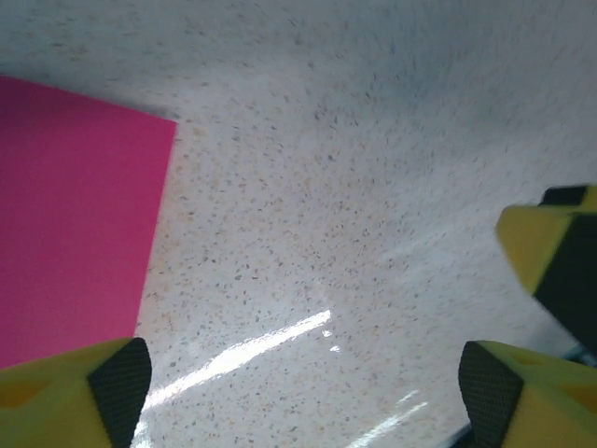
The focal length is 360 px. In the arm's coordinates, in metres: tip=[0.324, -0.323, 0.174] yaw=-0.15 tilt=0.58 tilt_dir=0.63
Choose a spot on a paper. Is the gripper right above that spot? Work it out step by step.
Paper: at (75, 215)
Spot straight below the gripper: (201, 258)
Error right in the image: about -0.071 m
Error up in the image: about 0.031 m
Image right, in the arm's axes = (cos(yaw), sin(yaw)) = (cos(-0.15), sin(-0.15)) = (0.989, -0.149)
Image up, in the arm's axes = (-sin(yaw), cos(yaw)) = (0.149, 0.989)
Move = error right * image right + error up * image up = -0.071 * (0.989, -0.149) + 0.031 * (0.149, 0.989) = (-0.066, 0.041) m
Goal = tip + move = (0.324, -0.323) + (-0.066, 0.041) = (0.258, -0.282) m
Length of the move = sqrt((-0.066)^2 + 0.041^2) = 0.078 m
Lined up (within 0.02 m)? 0.078 >= 0.02, so no
